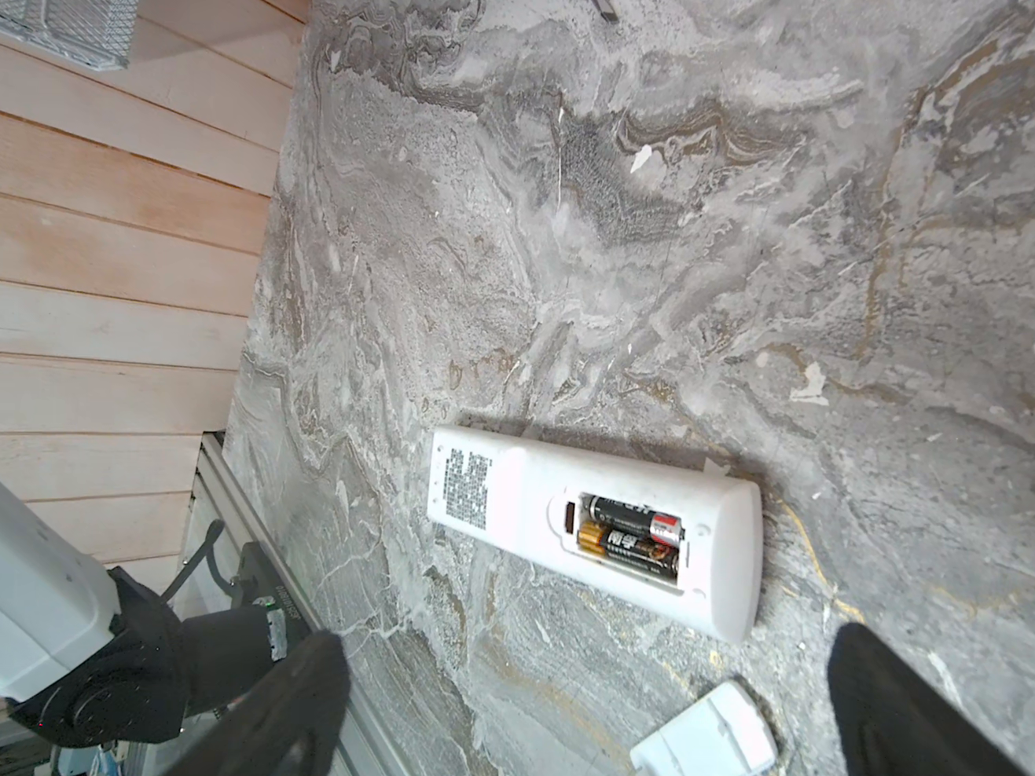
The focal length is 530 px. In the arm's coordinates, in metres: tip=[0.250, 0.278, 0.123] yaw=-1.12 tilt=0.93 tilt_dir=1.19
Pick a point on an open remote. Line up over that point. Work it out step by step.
Open remote: at (721, 547)
Where the gripper would land: (798, 562)
Error right in the image ≈ -0.016 m
Error up in the image ≈ 0.006 m
Image right, in the arm's axes = (cos(yaw), sin(yaw)) = (cos(-1.12), sin(-1.12)) = (0.436, -0.900)
Image up, in the arm's axes = (-sin(yaw), cos(yaw)) = (0.900, 0.436)
Move = error right × image right + error up × image up = -0.016 × (0.436, -0.900) + 0.006 × (0.900, 0.436) = (-0.002, 0.017) m
Target = tip + move = (0.250, 0.278) + (-0.002, 0.017) = (0.248, 0.295) m
Distance to move = √((-0.002)² + 0.017²) = 0.017 m
Lined up before the move (within 0.02 m)? 0.017 < 0.02, so yes
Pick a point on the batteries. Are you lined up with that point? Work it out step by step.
Batteries: at (629, 543)
Where the gripper would land: (798, 562)
Error right in the image ≈ -0.055 m
Error up in the image ≈ 0.003 m
Image right, in the arm's axes = (cos(yaw), sin(yaw)) = (cos(-1.12), sin(-1.12)) = (0.436, -0.900)
Image up, in the arm's axes = (-sin(yaw), cos(yaw)) = (0.900, 0.436)
Move = error right × image right + error up × image up = -0.055 × (0.436, -0.900) + 0.003 × (0.900, 0.436) = (-0.021, 0.051) m
Target = tip + move = (0.250, 0.278) + (-0.021, 0.051) = (0.229, 0.329) m
Distance to move = √((-0.021)² + 0.051²) = 0.055 m
Lined up (within 0.02 m)? 0.055 ≥ 0.02, so no
